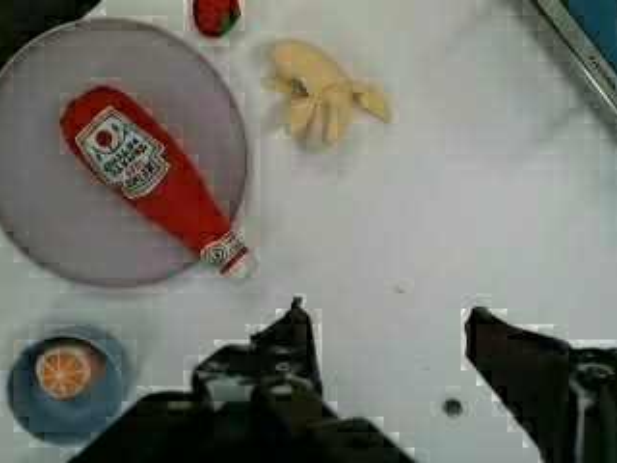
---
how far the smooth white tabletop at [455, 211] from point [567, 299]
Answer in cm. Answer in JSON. {"estimate_cm": 12.7}
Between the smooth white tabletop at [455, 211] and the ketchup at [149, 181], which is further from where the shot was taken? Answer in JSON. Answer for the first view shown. {"estimate": "smooth white tabletop"}
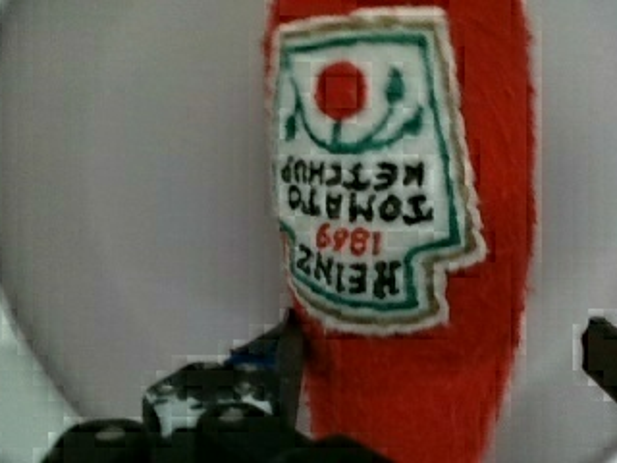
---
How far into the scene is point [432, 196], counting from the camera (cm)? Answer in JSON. {"estimate_cm": 13.0}
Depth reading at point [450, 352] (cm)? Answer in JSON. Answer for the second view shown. {"estimate_cm": 14.3}
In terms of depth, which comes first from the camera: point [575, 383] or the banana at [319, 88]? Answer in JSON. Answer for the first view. {"estimate": "point [575, 383]"}
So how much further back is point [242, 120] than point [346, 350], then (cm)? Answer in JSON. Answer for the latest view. {"estimate_cm": 3.2}
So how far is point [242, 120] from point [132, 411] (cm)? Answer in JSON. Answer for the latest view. {"estimate_cm": 9.2}
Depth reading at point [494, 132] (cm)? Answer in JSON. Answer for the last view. {"estimate_cm": 12.9}
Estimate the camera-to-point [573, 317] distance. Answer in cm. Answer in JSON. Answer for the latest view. {"estimate_cm": 18.7}
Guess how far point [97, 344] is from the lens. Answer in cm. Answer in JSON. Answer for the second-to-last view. {"estimate_cm": 51.2}
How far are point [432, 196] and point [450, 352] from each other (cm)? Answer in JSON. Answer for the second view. {"estimate_cm": 4.0}
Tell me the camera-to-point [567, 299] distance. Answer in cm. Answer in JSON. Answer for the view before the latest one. {"estimate_cm": 54.9}
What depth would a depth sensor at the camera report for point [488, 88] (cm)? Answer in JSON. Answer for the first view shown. {"estimate_cm": 54.2}
